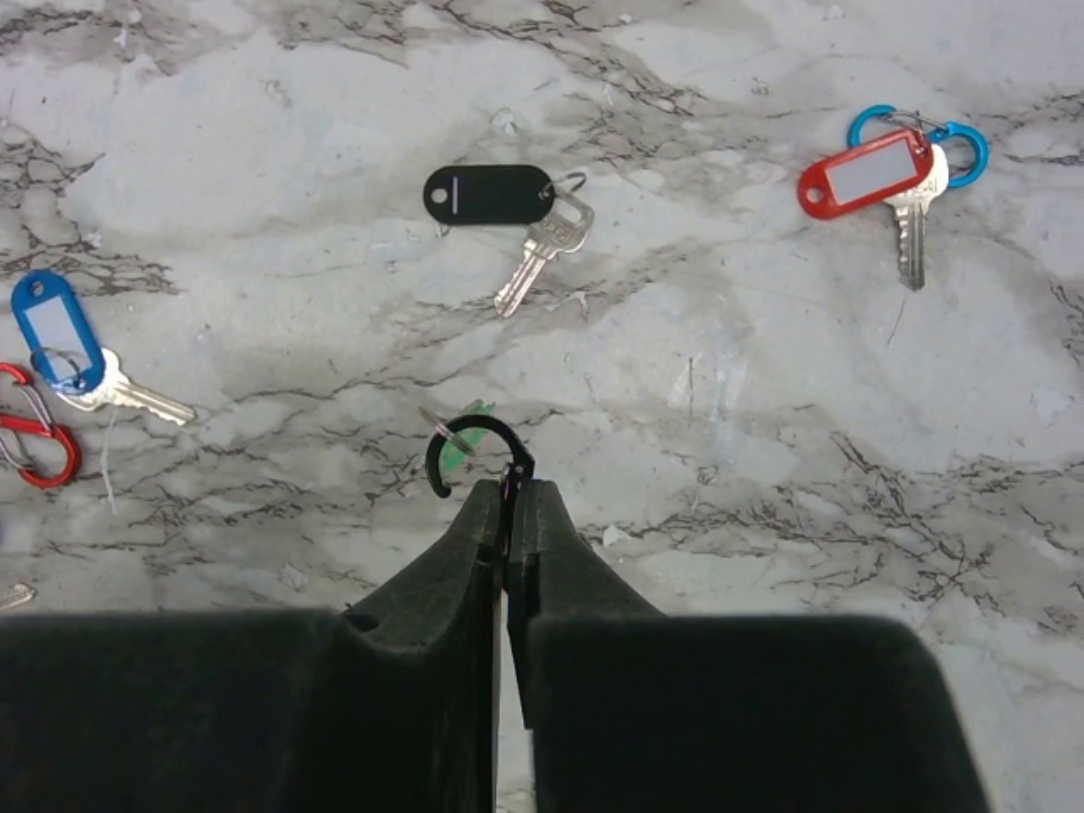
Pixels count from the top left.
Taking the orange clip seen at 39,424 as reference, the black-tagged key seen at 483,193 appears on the right side in the photo.
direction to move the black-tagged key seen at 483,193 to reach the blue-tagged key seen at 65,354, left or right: left
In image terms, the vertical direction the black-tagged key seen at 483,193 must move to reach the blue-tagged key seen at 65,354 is down.
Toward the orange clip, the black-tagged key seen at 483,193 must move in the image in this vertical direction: down.
